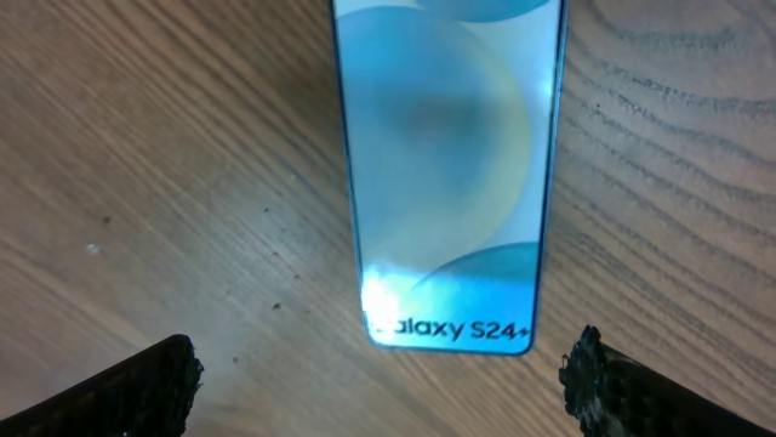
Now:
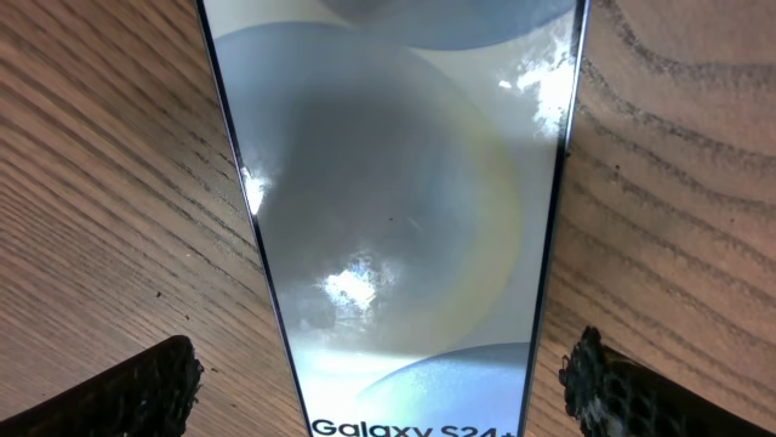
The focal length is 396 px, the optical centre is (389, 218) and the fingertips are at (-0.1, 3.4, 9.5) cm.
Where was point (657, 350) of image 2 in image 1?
[640, 259]
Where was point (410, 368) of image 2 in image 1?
[447, 267]
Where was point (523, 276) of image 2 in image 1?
[532, 186]
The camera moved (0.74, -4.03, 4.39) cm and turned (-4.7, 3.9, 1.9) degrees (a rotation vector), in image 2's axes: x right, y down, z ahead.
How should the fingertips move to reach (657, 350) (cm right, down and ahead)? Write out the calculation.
Match in image 1: (640, 259)
Lens distortion: small
Without the rotation = (640, 259) rotated by (4.7, -3.9, -1.9) degrees = (603, 218)
Disparity in y = 218 − 350 = -132 px
Pixels from centre = 218 − 218 = 0 px
Depth = (focal length × move down − pixels from centre × move ahead) ÷ disparity = (396 × (-4.03) − 0 × 4.39) ÷ (-132) = (-1595.88 − 0) ÷ (-132) = -1595.88 ÷ (-132) = 12.1 cm
Right of the camera = (x − centre x) × depth ÷ focal length = (657 − 389) × 12.1 ÷ 396 = 8.2 cm
Down from the camera = (y − centre y) × depth ÷ focal length = (350 − 218) × 12.1 ÷ 396 = 4.0 cm
Offset = (right, down, depth) − fingertips = (8.2, 4.0, 12.1) − (-0.1, 3.4, 9.5) = (8.3, 0.6, 2.6) cm
Between the fingers? no
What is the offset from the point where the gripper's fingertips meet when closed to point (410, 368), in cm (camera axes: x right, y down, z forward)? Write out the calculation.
Match in image 1: (447, 267)
Lens distortion: small
Without the rotation = (447, 267) rotated by (4.7, -3.9, -1.9) degrees = (420, 233)
Disparity in y = 233 − 368 = -135 px
Pixels from centre = 233 − 218 = 15 px
Depth = (focal length × move down − pixels from centre × move ahead) ÷ disparity = (396 × (-4.03) − 15 × 4.39) ÷ (-135) = (-1595.88 − 65.85) ÷ (-135) = -1661.73 ÷ (-135) = 12.3 cm
Right of the camera = (x − centre x) × depth ÷ focal length = (410 − 389) × 12.3 ÷ 396 = 0.7 cm
Down from the camera = (y − centre y) × depth ÷ focal length = (368 − 218) × 12.3 ÷ 396 = 4.7 cm
Offset = (right, down, depth) − fingertips = (0.7, 4.7, 12.3) − (-0.1, 3.4, 9.5) = (0.8, 1.3, 2.8) cm
Between the fingers? no
